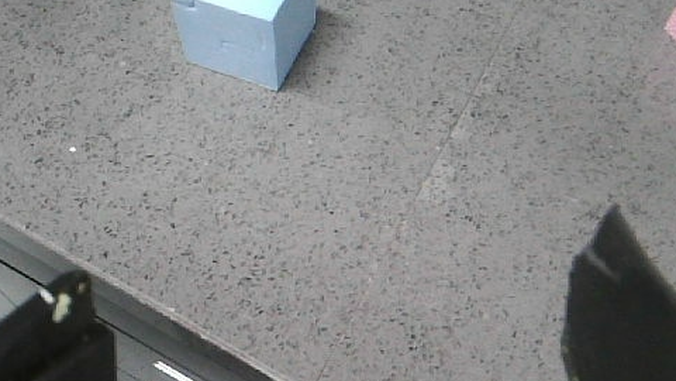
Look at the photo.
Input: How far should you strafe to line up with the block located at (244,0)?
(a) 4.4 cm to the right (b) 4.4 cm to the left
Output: b
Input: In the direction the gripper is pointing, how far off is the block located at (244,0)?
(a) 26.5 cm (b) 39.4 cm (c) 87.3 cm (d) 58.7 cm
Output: a
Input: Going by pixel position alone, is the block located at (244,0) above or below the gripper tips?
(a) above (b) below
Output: a
